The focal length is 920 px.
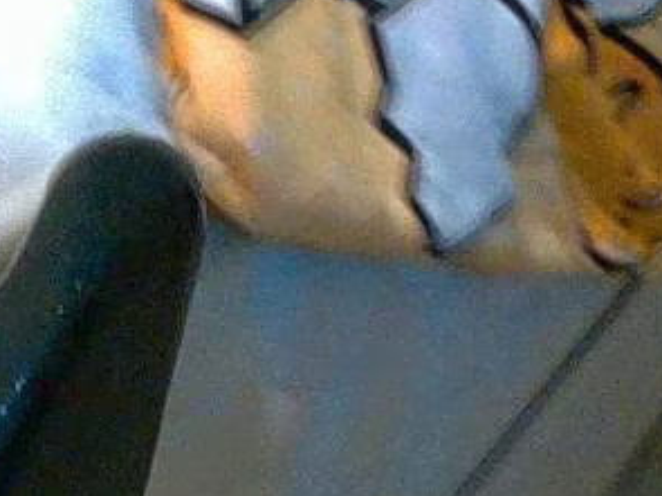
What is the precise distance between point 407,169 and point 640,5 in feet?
0.503

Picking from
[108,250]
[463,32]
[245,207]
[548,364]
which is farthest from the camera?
[548,364]

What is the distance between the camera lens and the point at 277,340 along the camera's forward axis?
12.25 inches

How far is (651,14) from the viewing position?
1.264ft

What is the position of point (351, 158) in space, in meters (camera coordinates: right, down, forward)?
(0.007, -0.028, 0.288)

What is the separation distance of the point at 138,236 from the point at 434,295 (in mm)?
302

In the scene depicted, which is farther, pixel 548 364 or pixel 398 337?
pixel 548 364

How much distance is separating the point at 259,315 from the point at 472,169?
0.094m

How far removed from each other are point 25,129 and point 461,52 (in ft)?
0.513

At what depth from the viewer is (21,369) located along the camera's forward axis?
0.067m

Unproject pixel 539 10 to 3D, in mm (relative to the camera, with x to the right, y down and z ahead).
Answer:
(82, -94, 350)

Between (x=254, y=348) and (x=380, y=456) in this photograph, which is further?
(x=380, y=456)

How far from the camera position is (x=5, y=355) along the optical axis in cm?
6.8

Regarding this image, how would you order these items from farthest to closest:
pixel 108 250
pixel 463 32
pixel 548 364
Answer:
pixel 548 364, pixel 463 32, pixel 108 250

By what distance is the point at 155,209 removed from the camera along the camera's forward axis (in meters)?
0.092

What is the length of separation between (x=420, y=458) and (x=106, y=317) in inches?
14.32

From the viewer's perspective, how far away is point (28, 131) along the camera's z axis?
9.36 inches

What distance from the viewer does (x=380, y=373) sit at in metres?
0.368

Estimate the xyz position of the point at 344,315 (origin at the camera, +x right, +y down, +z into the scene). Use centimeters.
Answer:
(0.5, 2.4, 33.5)

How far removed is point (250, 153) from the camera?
263 millimetres

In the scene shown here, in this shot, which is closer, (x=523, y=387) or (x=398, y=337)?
(x=398, y=337)

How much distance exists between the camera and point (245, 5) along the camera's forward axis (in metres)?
0.275
